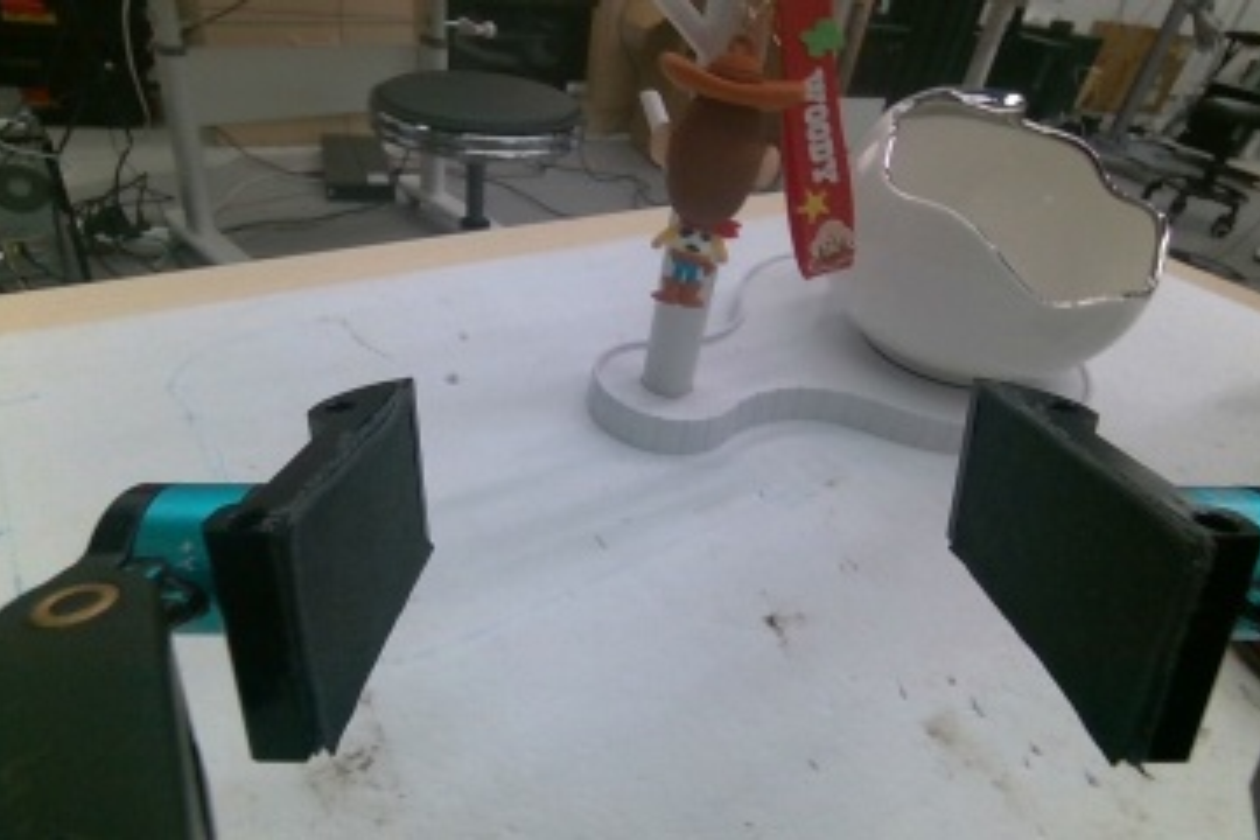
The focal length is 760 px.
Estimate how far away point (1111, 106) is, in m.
3.656
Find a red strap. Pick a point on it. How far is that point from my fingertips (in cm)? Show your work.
Where the fingertips would meet: at (688, 470), depth ≈ 11.4 cm
Red strap: at (817, 162), depth ≈ 23.0 cm
Ahead = object depth − fingertip depth = 23.0 − 11.4 = 11.6 cm
Right of the fingertips ≈ 4.9 cm
Down from the fingertips ≈ -8.6 cm
Distance = √(ahead² + right² + down²) = √(11.6² + 4.9² + (-8.6)²) = 15.2 cm
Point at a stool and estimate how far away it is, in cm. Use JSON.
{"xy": [477, 117], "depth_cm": 103.0}
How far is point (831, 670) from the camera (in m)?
0.212
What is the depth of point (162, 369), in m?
0.281
